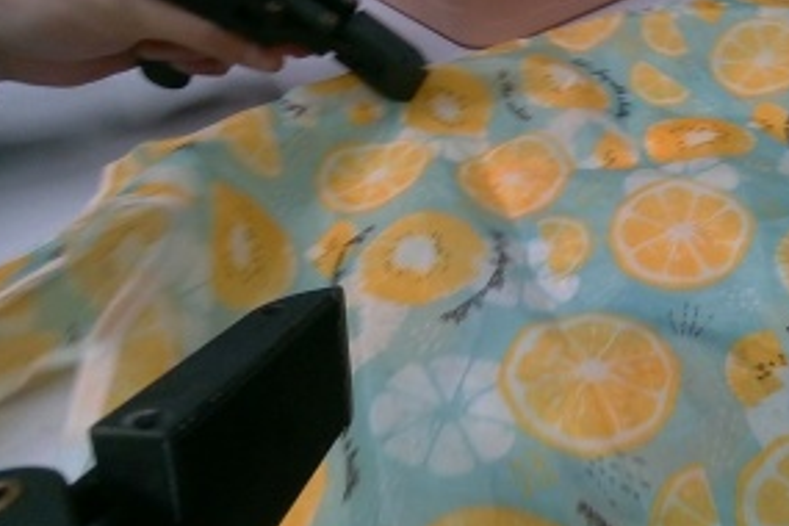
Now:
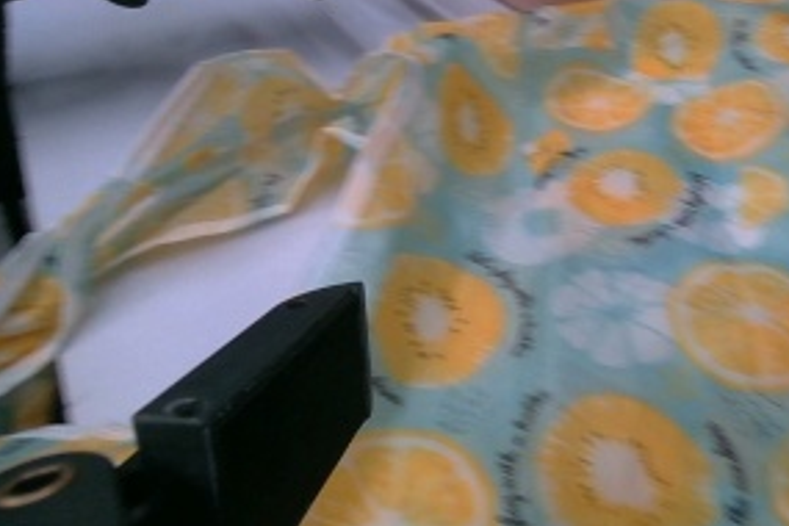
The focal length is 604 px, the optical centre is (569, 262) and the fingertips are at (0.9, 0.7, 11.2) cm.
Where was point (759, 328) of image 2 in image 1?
[599, 382]
